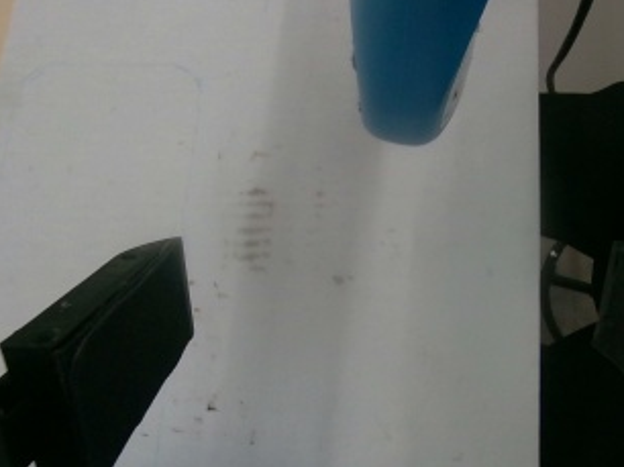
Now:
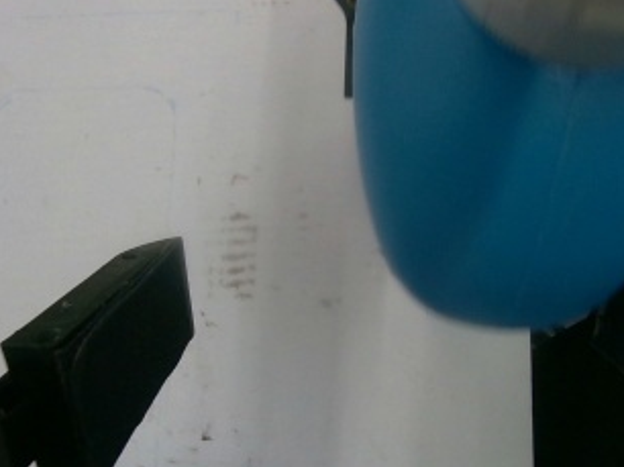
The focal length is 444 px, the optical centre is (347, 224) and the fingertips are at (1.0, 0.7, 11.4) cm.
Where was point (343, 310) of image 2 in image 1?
[355, 288]
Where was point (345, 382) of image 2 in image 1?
[353, 358]
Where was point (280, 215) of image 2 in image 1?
[297, 192]
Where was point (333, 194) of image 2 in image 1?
[348, 174]
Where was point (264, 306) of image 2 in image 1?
[276, 280]
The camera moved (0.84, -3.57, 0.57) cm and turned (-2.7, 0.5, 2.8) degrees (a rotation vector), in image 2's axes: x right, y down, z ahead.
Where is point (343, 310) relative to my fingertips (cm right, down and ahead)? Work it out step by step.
In image 1: (355, 288)
Lens distortion: small
With the camera's turn undone = (355, 288) rotated by (2.7, -0.5, -2.8) degrees = (354, 266)
Shift in y = 266 - 310 = -44 px
Pixels from centre = 266 - 224 = 42 px
Depth = (focal length * move down - pixels from centre * move ahead) / shift = (444 * (-3.57) - 42 * 0.57) / (-44) = (-1585.08 - 23.94) / (-44) = -1609.02 / (-44) = 36.6 cm
Right of the camera = (x - centre x) * depth / focal length = (343 - 347) * 36.6 / 444 = -0.3 cm
Down from the camera = (y - centre y) * depth / focal length = (310 - 224) * 36.6 / 444 = 7.1 cm
Offset = (right, down, depth) - fingertips = (-0.3, 7.1, 36.6) - (1.0, 0.7, 11.4) = (-1.3, 6.4, 25.2) cm
Is that point where the fingertips would close? no
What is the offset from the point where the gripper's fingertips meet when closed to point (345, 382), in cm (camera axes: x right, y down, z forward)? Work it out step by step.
In image 1: (353, 358)
Lens distortion: small
With the camera's turn undone = (353, 358) rotated by (2.7, -0.5, -2.8) degrees = (355, 335)
Shift in y = 335 - 382 = -47 px
Pixels from centre = 335 - 224 = 111 px
Depth = (focal length * move down - pixels from centre * move ahead) / shift = (444 * (-3.57) - 111 * 0.57) / (-47) = (-1585.08 - 63.27) / (-47) = -1648.35 / (-47) = 35.1 cm
Right of the camera = (x - centre x) * depth / focal length = (345 - 347) * 35.1 / 444 = -0.2 cm
Down from the camera = (y - centre y) * depth / focal length = (382 - 224) * 35.1 / 444 = 12.5 cm
Offset = (right, down, depth) - fingertips = (-0.2, 12.5, 35.1) - (1.0, 0.7, 11.4) = (-1.2, 11.8, 23.7) cm
Is that point where the fingertips would close? no
